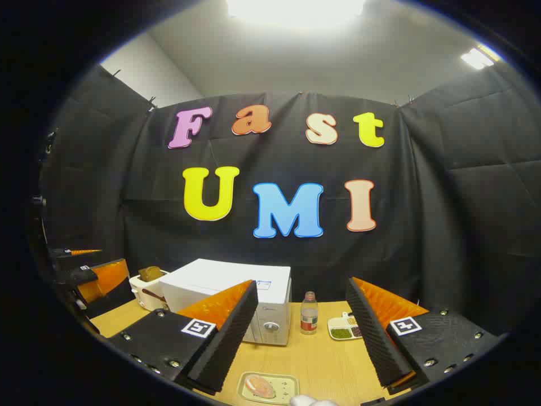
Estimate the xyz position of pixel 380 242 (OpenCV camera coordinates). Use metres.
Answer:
(0.570, 0.235, 0.796)

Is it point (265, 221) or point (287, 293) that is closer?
point (287, 293)

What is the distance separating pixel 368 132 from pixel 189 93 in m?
2.596

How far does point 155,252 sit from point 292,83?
263.8 cm

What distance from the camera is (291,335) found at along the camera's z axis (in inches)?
18.46

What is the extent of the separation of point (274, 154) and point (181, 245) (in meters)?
0.759

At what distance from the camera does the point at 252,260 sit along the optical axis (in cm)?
87.3

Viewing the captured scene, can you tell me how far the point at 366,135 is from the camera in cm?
89.3

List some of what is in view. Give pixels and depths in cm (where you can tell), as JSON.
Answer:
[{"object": "pale tray", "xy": [283, 388]}, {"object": "food", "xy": [260, 386]}, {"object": "toaster", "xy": [147, 288]}, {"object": "bottle", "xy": [308, 312], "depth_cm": 46.1}, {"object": "microwave oven", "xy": [199, 282], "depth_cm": 48.2}, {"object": "divided dish", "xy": [345, 328], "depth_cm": 45.4}]

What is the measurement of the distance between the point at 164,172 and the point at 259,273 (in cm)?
81.9

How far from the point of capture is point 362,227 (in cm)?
82.5

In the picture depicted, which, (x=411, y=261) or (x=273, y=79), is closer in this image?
(x=411, y=261)

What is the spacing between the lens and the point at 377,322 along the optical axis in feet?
0.214

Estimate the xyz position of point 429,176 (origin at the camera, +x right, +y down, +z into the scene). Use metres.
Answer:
(0.807, -0.170, 0.654)

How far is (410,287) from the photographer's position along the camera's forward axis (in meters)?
0.682

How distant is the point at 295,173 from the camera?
2.960 feet

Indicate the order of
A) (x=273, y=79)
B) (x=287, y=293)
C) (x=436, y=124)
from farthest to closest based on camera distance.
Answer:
1. (x=273, y=79)
2. (x=436, y=124)
3. (x=287, y=293)

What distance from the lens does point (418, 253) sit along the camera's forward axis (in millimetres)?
694
